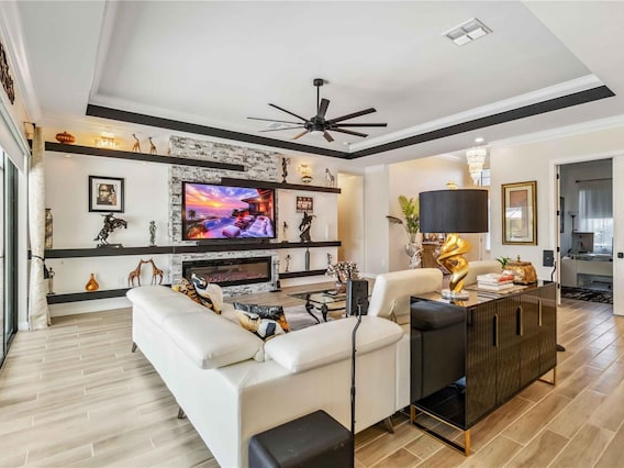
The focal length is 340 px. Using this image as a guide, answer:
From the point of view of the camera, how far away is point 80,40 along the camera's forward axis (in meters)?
2.87

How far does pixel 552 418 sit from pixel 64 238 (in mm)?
6023

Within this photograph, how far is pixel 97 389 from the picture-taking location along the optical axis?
2.81m

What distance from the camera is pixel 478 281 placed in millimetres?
2620

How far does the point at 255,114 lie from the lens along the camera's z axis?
5429mm

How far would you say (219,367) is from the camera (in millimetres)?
1726

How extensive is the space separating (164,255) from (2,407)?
3.41 meters

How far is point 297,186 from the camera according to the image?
7146mm

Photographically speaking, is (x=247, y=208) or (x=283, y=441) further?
(x=247, y=208)

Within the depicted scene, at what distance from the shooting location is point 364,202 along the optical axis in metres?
8.71

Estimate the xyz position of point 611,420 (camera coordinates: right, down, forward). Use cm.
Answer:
(203, 126, 222)

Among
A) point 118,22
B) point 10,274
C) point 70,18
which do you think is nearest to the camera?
point 70,18

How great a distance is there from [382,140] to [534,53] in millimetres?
3461

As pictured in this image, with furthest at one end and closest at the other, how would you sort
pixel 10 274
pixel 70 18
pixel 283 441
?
pixel 10 274 → pixel 70 18 → pixel 283 441

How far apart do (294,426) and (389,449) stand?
0.78 meters

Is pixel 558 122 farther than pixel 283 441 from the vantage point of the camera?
Yes

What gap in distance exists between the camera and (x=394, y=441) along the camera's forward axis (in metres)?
2.06

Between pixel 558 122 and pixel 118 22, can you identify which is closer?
pixel 118 22

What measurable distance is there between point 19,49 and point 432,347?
4.11 m

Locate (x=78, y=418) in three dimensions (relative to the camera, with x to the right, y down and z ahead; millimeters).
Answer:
(-1581, 1250, 2400)

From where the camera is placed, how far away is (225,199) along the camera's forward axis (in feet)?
20.6

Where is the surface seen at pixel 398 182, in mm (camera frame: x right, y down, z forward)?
(2145, -1265, 8378)

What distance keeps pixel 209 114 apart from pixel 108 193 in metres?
1.96
